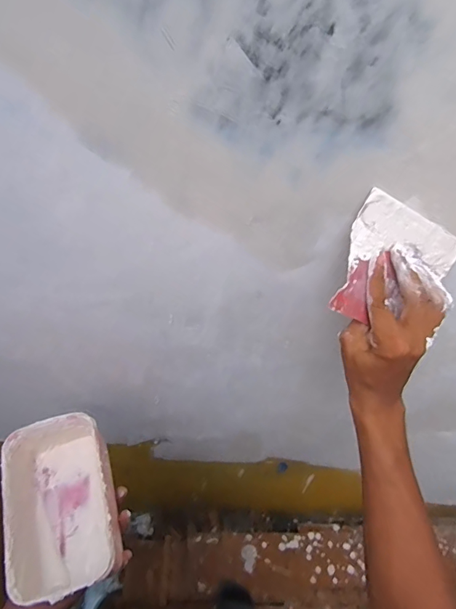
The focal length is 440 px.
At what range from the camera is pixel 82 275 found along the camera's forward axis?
18.24 inches

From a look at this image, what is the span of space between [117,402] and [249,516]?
36.01 inches

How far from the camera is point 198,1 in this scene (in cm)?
26.6

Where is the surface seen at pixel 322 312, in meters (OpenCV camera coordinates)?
(0.111, 0.010, 0.515)

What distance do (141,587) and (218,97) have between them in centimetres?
142.8

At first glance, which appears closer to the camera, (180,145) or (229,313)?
(180,145)

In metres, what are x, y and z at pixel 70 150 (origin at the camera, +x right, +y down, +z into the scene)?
(-0.118, -0.115, 0.340)

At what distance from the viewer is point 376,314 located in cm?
38.5

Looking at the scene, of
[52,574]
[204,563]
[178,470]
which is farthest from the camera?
[204,563]

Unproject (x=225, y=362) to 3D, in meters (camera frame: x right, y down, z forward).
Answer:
(-0.003, 0.084, 0.630)

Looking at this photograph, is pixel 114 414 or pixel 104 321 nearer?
pixel 104 321

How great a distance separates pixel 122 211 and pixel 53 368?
38.4 centimetres

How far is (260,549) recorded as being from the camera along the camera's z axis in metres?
1.391

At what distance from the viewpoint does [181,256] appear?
0.437m

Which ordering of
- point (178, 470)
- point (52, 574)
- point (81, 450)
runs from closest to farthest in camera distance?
point (52, 574)
point (81, 450)
point (178, 470)

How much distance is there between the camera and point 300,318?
0.526 metres

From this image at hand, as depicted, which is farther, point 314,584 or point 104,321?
point 314,584

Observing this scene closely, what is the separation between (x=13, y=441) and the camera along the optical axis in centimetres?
52.6

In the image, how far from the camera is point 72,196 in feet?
1.228

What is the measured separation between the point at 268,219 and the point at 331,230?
0.061m

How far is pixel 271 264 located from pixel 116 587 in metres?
1.291

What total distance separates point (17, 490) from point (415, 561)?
43.1 cm

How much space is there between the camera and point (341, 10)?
0.269 m
